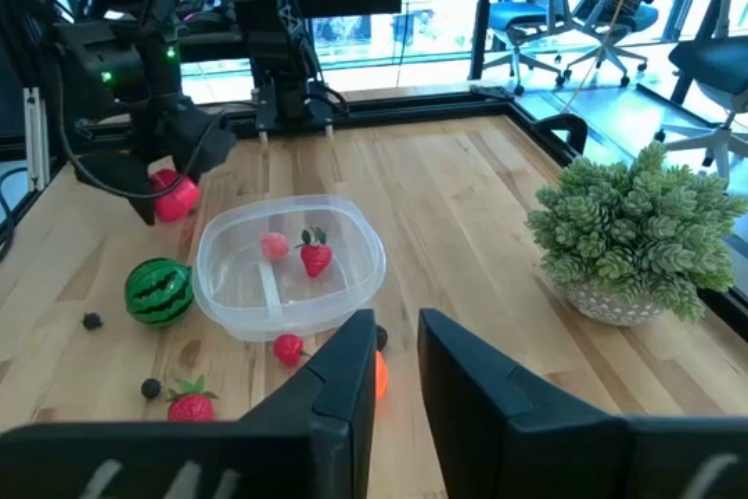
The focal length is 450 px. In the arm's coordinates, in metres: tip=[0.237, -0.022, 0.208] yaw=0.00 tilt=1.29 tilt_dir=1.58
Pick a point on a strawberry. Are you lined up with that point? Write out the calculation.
Strawberry: at (316, 257)
Where the gripper would land if lowered straight down: below the image
Gap right in the image ≈ -0.060 m
Gap up in the image ≈ 0.280 m
Image right, in the arm's axes = (cos(yaw), sin(yaw)) = (cos(0.00), sin(0.00)) = (1.000, 0.000)
Image up, in the arm's axes = (-sin(yaw), cos(yaw)) = (0.000, 1.000)
Move = gap right × image right + gap up × image up = -0.060 × (1.000, 0.000) + 0.280 × (0.000, 1.000) = (-0.060, 0.280) m
Target = tip + move = (0.237, -0.022) + (-0.060, 0.280) = (0.177, 0.258) m
Distance to move = √((-0.060)² + 0.280²) = 0.286 m
Lined up (within 0.02 m)? 0.286 ≥ 0.02, so no
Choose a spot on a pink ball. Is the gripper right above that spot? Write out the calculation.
Pink ball: at (270, 246)
Where the gripper would land if lowered straight down: below the image
Gap right in the image ≈ -0.111 m
Gap up in the image ≈ 0.309 m
Image right, in the arm's axes = (cos(yaw), sin(yaw)) = (cos(0.00), sin(0.00)) = (1.000, 0.000)
Image up, in the arm's axes = (-sin(yaw), cos(yaw)) = (0.000, 1.000)
Move = gap right × image right + gap up × image up = -0.111 × (1.000, 0.000) + 0.309 × (0.000, 1.000) = (-0.111, 0.309) m
Target = tip + move = (0.237, -0.022) + (-0.111, 0.309) = (0.126, 0.287) m
Distance to move = √((-0.111)² + 0.309²) = 0.328 m
Lined up (within 0.02 m)? 0.328 ≥ 0.02, so no
